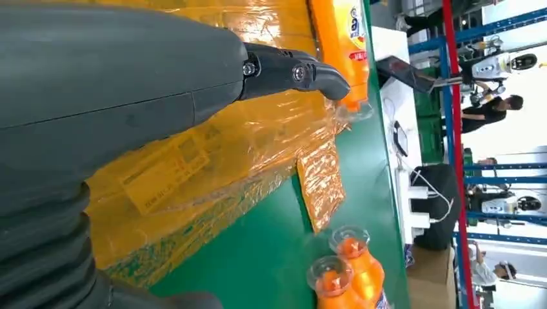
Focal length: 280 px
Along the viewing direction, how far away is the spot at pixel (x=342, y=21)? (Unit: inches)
About 16.1 inches.
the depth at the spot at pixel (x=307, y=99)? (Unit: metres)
0.421 metres or so.
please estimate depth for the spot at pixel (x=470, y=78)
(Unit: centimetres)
Depth: 339.0 centimetres.
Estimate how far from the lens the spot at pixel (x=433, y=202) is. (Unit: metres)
Approximately 0.850 metres.
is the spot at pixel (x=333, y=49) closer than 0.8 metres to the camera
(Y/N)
Y
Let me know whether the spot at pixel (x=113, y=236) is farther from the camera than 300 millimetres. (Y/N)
N
